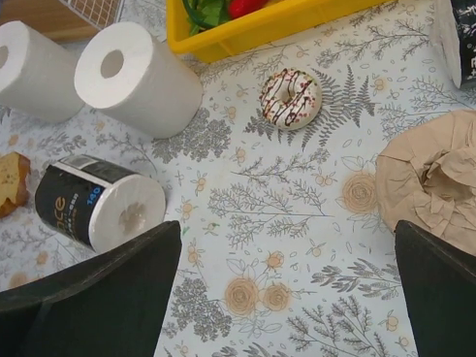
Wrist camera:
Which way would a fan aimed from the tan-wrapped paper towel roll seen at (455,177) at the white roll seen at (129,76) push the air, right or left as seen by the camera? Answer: left
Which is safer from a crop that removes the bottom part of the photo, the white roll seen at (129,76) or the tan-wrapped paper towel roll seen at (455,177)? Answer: the white roll
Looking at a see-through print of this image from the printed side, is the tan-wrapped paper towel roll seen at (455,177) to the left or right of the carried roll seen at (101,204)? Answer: right
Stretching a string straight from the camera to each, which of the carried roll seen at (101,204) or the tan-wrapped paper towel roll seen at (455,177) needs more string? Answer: the carried roll
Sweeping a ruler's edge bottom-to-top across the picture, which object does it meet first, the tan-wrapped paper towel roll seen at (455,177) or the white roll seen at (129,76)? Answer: the tan-wrapped paper towel roll
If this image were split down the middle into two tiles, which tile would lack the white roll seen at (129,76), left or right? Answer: right
